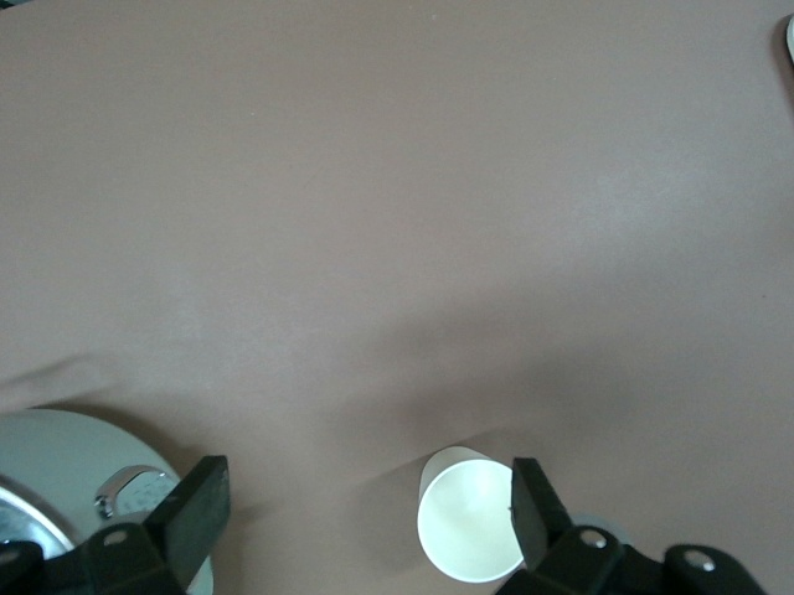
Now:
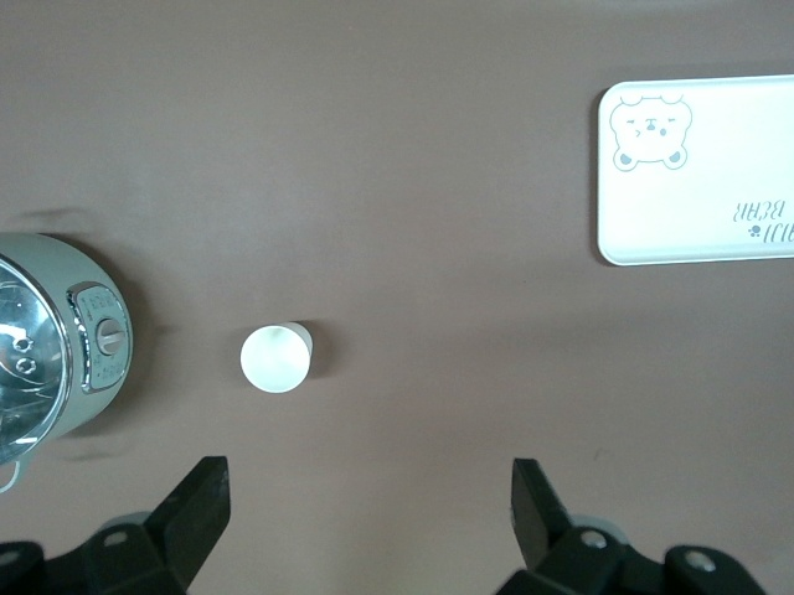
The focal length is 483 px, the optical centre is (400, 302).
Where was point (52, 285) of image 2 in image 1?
[66, 494]
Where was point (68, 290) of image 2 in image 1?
[99, 495]
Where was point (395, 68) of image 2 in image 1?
[506, 53]
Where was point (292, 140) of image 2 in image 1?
[389, 178]
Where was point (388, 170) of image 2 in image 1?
[534, 188]
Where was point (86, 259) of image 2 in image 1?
[111, 430]
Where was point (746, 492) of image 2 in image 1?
out of view
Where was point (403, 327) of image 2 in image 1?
[616, 409]
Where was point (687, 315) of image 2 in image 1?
out of view
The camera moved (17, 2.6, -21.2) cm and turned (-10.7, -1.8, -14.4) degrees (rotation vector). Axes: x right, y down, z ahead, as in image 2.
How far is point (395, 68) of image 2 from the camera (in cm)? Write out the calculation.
Same point in image 1: (506, 53)
Lens distortion: small
Corrected for the turn = (506, 53) rotated by (10.7, 1.8, 14.4) degrees = (615, -34)
Parallax in x = 615 - 395 = 220 px
Pixels from centre = 615 - 400 = 215 px
Depth = (focal length · move right - pixels from centre · move ahead) / parallax = (483 · 17 - 215 · (-21.2)) / 220 = (8211 - (-4558)) / 220 = 12769 / 220 = 58.0 cm
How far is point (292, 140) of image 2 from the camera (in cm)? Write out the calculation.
Same point in image 1: (389, 178)
Lens distortion: small
Corrected for the turn = (389, 178) rotated by (10.7, 1.8, 14.4) degrees = (449, 80)
Parallax in x = 449 - 292 = 157 px
Pixels from centre = 449 - 400 = 49 px
Depth = (focal length · move right - pixels from centre · move ahead) / parallax = (483 · 17 - 49 · (-21.2)) / 157 = (8211 - (-1038.8)) / 157 = 9249.8 / 157 = 58.9 cm
